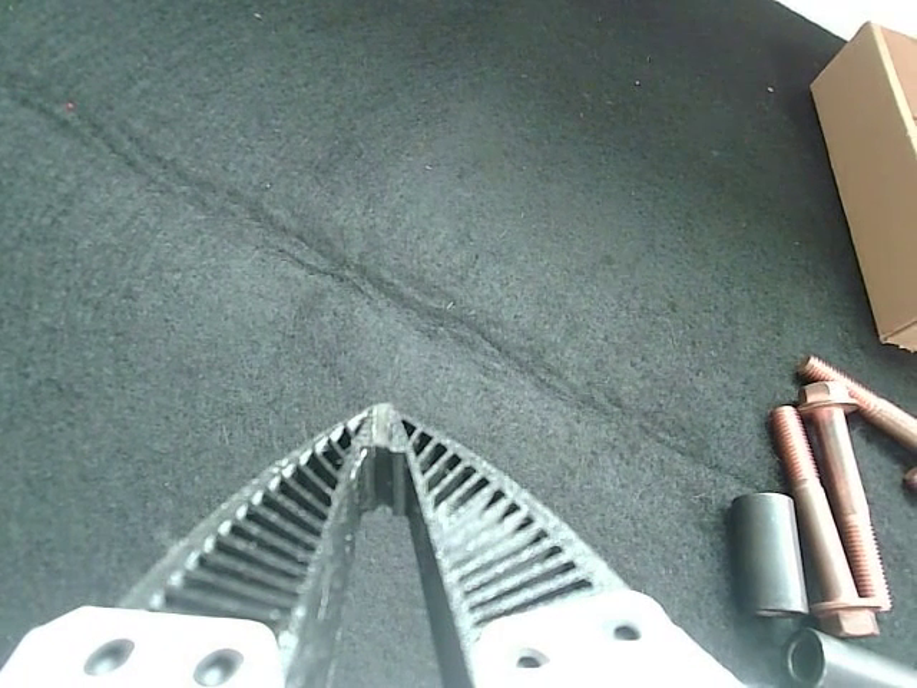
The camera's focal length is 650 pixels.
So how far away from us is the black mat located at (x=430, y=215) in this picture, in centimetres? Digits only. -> 22.4
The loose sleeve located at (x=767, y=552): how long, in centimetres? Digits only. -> 3.5
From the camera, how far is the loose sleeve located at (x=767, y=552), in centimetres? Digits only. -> 19.0
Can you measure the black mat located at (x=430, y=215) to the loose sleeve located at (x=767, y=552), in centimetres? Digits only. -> 14.9
